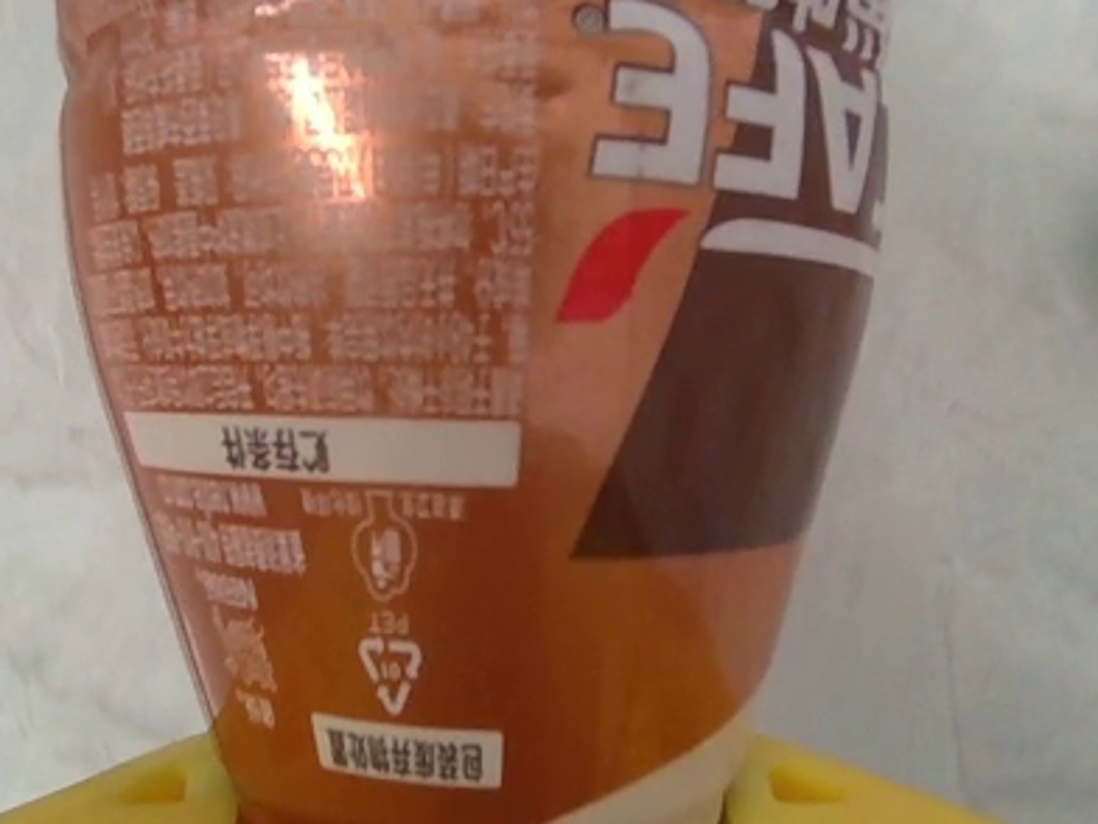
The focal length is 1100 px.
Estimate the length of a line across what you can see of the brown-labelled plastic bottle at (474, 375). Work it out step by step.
Real size ≈ 5.0 cm
Edge pixels: (99, 375), (852, 375)
Size in the image = 852 − 99 = 753 px
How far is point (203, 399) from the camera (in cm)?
6.5
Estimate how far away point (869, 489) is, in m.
0.204
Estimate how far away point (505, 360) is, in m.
0.060
